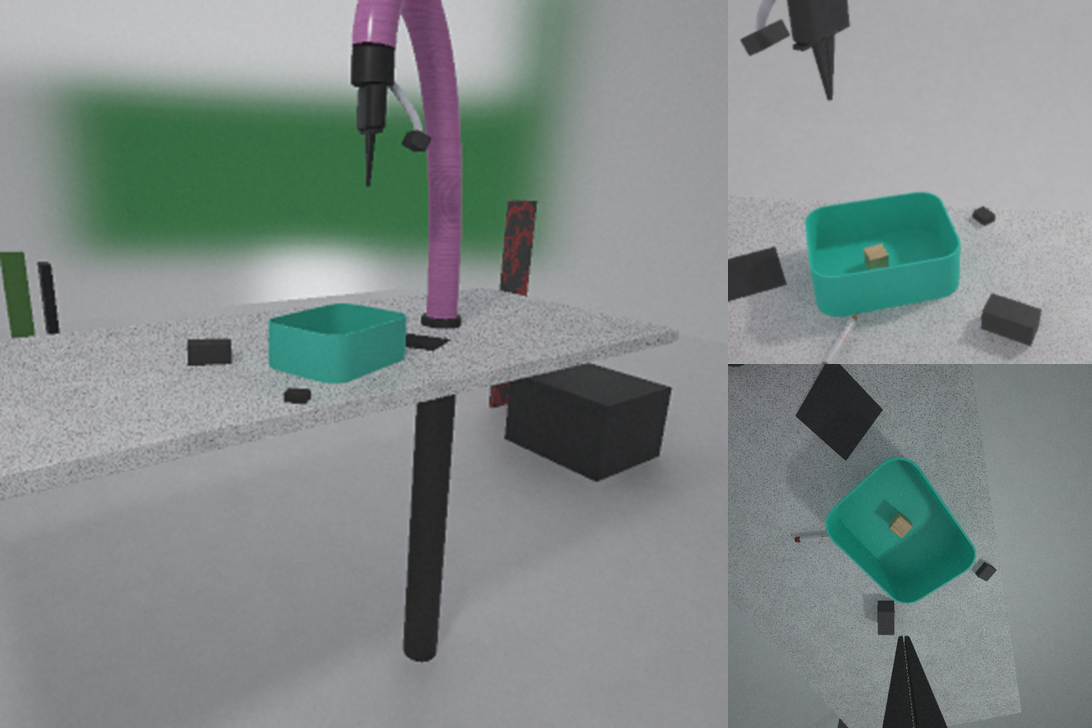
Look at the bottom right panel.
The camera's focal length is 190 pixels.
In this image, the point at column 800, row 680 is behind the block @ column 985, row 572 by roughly 1482 mm.
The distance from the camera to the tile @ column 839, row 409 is 280 mm.
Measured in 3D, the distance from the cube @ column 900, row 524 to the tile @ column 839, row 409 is 199 mm.
